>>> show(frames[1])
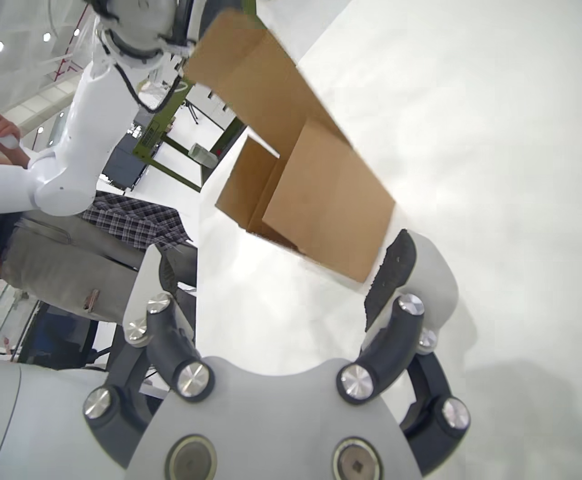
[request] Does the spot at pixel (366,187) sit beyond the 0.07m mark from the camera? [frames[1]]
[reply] Yes.
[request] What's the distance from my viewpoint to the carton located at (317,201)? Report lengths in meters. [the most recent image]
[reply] 0.137m.
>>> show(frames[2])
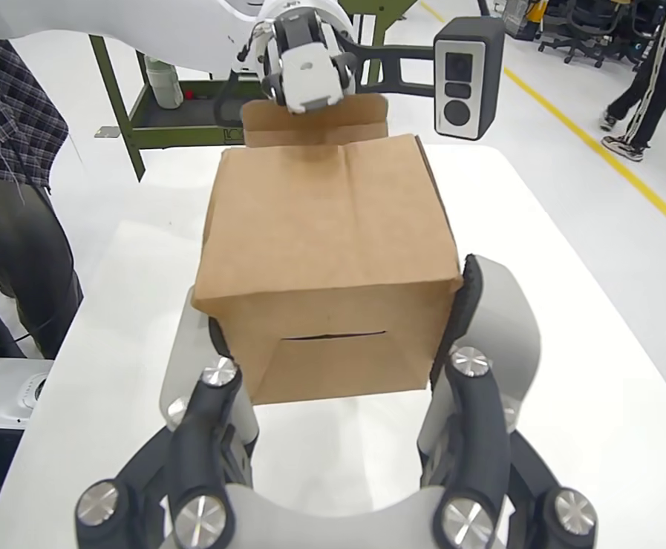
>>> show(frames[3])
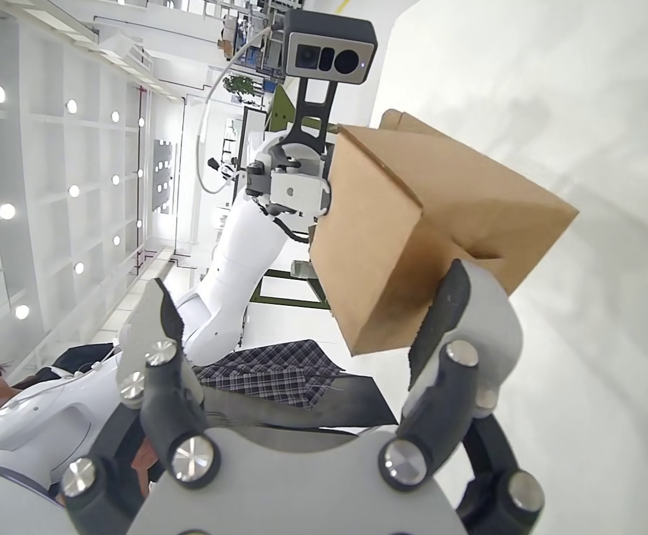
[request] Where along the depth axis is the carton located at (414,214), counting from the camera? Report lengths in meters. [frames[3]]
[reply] 0.100m.
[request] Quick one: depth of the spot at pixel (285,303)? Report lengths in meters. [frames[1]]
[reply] 0.240m.
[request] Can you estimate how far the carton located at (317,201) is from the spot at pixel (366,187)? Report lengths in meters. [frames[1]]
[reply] 0.049m.
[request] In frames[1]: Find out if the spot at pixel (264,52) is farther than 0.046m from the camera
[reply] Yes.
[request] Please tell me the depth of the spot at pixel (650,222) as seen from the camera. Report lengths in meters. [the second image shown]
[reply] 1.766m.
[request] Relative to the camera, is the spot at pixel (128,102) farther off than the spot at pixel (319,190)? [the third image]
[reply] Yes.
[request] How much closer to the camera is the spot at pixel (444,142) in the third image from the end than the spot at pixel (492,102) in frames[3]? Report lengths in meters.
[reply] 0.113m.
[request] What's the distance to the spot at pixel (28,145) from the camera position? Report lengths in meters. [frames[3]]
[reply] 3.548m.
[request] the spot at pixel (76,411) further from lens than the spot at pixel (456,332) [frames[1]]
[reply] Yes.
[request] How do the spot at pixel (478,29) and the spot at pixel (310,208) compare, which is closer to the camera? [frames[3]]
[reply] The spot at pixel (310,208).
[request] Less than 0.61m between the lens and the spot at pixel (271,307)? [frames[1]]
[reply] Yes.
